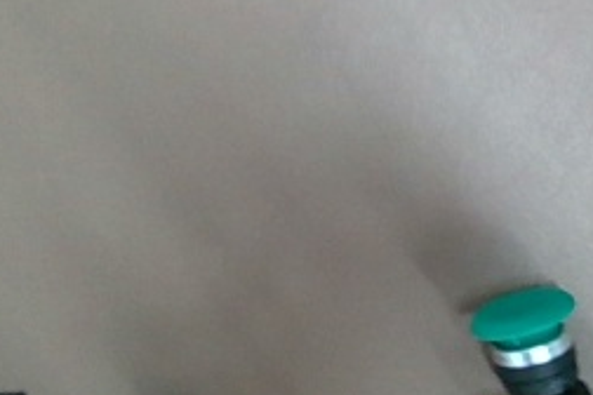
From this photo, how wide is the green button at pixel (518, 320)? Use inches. 0.8 inches
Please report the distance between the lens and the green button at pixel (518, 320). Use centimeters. 31.5 centimeters
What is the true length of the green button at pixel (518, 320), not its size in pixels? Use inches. 1.4 inches
